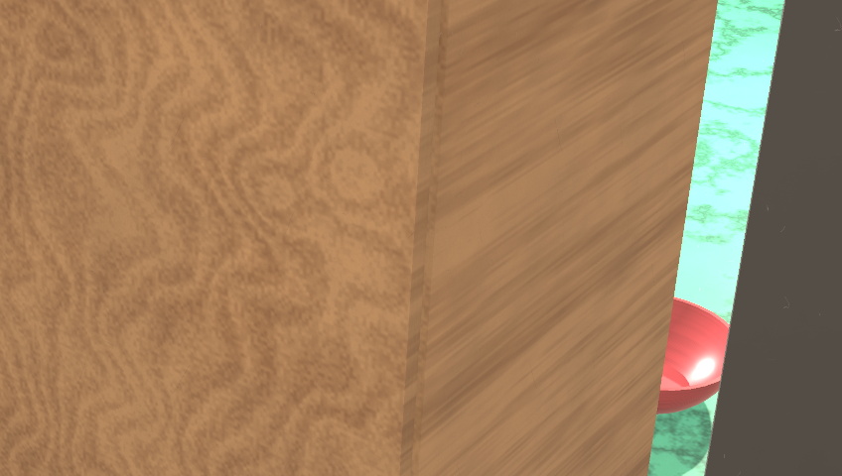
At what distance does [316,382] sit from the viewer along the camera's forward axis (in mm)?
661

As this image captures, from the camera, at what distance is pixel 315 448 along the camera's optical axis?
67.7cm

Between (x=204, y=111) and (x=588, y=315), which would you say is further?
(x=588, y=315)

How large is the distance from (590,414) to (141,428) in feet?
0.719

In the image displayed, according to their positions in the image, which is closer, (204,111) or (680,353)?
(204,111)

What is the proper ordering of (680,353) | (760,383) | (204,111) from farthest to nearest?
(680,353) → (760,383) → (204,111)

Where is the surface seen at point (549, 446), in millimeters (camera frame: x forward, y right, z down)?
(770, 61, 99)

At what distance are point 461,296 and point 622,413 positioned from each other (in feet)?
0.740

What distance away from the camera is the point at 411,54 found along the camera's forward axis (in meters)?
0.572

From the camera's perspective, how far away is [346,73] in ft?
1.944

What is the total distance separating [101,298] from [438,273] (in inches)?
7.02

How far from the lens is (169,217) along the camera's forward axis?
2.215 ft

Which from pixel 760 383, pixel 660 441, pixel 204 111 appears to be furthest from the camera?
pixel 660 441

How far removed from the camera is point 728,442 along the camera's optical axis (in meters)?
0.759

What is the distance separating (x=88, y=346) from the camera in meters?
0.738

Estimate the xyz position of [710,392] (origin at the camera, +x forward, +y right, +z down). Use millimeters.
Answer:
(974, 173, 92)

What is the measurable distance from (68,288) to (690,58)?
1.007 feet

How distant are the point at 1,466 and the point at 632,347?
1.056 ft

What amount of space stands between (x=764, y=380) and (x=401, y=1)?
280mm

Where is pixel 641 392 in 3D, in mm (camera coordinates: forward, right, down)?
(855, 116, 81)

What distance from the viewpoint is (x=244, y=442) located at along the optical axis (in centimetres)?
70.1

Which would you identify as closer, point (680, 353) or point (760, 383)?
point (760, 383)

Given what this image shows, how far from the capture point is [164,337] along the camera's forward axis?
2.314 feet
